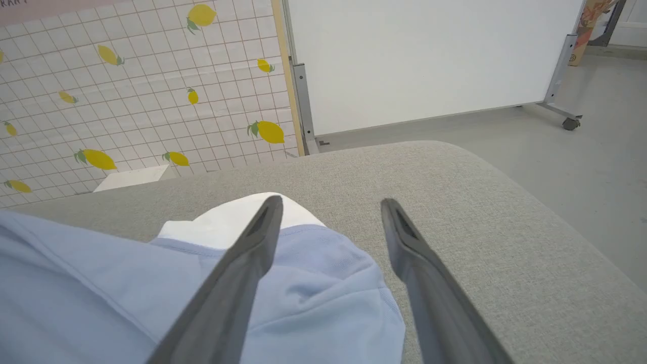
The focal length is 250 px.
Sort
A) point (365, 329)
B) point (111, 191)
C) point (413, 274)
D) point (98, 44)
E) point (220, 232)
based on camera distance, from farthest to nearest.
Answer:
1. point (98, 44)
2. point (111, 191)
3. point (220, 232)
4. point (365, 329)
5. point (413, 274)

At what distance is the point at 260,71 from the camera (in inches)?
27.87

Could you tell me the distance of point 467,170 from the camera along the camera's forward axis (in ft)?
1.12

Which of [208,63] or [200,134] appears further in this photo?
[200,134]

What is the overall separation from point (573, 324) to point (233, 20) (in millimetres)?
808

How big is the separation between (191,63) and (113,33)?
0.632ft

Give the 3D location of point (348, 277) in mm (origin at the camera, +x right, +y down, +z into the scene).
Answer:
(18, 72, 185)

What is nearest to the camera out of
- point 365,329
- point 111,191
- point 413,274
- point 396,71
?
point 413,274

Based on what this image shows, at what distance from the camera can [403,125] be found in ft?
3.67

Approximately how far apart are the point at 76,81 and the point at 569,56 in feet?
5.64

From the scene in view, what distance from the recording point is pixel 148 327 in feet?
0.55

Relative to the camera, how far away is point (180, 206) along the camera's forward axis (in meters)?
0.30

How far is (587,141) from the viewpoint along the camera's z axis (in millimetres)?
871

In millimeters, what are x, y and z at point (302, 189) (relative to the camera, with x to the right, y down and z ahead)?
(-27, 10, 312)

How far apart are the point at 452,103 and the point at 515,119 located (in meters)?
0.30

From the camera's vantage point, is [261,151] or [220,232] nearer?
[220,232]

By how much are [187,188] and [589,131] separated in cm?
136.4

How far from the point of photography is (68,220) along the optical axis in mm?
297

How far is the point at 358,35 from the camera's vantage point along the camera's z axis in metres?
0.85

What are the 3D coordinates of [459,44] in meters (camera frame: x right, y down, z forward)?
(0.503, -0.510, 0.908)

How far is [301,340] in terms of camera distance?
0.513 ft

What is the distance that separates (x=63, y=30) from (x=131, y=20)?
173mm

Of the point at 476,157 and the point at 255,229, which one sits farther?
the point at 476,157
